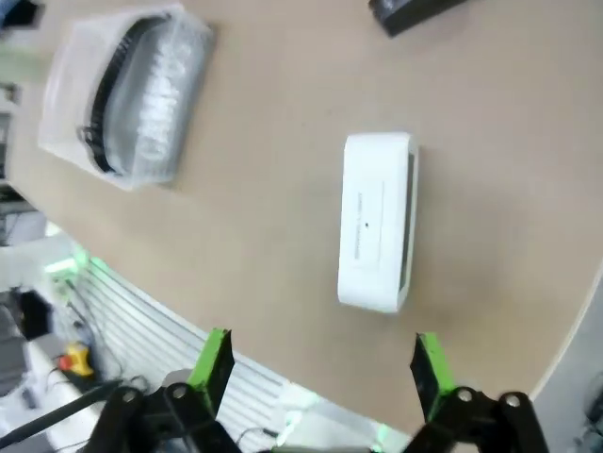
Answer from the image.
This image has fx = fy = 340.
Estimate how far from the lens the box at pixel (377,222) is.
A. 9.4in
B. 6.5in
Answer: A.
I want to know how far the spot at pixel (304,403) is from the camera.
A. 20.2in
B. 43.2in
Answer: A.
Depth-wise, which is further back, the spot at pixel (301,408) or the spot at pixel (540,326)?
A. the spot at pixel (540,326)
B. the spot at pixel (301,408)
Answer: B.
